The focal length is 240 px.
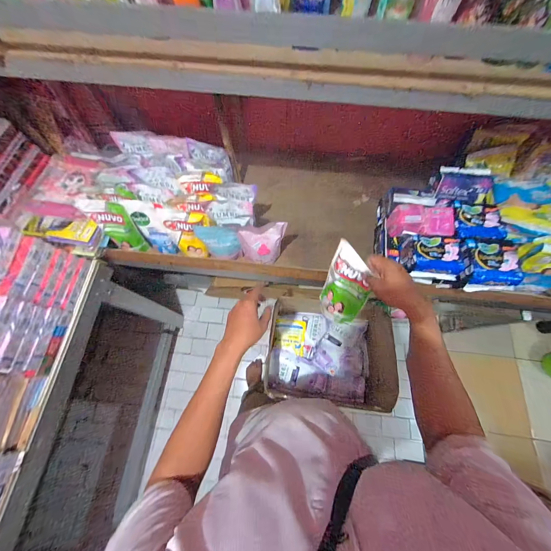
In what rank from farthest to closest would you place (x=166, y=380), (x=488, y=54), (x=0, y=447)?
1. (x=166, y=380)
2. (x=0, y=447)
3. (x=488, y=54)

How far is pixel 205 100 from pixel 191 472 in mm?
932

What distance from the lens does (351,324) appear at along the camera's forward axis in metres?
0.879

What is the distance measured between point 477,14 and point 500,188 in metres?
0.474

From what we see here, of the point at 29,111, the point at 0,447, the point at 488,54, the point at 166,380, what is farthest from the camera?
the point at 166,380

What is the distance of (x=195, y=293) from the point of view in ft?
4.928

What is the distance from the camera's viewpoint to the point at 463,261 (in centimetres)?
60.3

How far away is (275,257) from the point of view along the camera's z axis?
0.736m

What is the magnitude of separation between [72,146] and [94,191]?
32.8cm

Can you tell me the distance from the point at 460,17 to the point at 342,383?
2.945 feet

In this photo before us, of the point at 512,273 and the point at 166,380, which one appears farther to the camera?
the point at 166,380

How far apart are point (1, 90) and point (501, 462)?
1344mm

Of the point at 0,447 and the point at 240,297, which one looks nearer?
the point at 0,447

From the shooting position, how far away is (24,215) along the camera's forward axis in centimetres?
69.2

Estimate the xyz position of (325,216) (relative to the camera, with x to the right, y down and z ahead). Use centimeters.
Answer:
(17.5, -20.8, 84.8)

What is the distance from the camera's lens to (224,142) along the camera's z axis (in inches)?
27.18

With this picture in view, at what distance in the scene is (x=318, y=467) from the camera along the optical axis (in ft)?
1.015

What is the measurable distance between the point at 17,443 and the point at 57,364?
0.185 metres

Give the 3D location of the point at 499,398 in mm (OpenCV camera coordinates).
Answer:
(1355, 743, 1457)

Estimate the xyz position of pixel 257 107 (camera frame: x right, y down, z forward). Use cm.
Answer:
(-5.7, -53.4, 76.2)

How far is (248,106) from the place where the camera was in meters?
0.762

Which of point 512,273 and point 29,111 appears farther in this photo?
point 29,111

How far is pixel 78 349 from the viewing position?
0.722 meters
